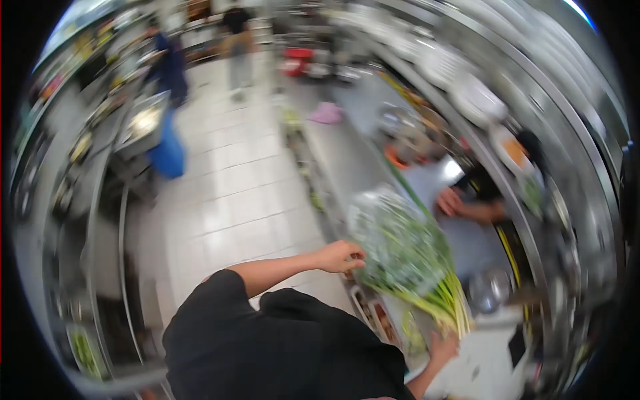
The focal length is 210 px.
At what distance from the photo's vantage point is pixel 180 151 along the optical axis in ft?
4.697

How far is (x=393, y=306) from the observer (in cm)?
58.4

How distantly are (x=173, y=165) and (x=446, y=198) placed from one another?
2027 mm

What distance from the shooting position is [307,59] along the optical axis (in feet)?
4.070

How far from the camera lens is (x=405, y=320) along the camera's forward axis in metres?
0.562

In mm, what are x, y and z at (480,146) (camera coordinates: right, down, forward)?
(408, -120, 408)

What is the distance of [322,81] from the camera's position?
126.5cm

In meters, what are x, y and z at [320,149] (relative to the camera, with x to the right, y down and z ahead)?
(-0.014, -0.209, 0.975)

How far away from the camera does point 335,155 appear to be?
928 mm

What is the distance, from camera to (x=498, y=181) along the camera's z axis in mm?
377

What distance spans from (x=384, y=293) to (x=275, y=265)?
38.3 centimetres

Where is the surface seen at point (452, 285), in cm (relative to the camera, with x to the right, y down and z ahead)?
(46.7, 33.3, 57.9)

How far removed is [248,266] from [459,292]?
0.728m

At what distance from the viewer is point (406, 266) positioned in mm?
573

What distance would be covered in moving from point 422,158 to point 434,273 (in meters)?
0.596

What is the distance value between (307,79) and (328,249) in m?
1.186

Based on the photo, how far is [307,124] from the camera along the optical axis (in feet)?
3.567
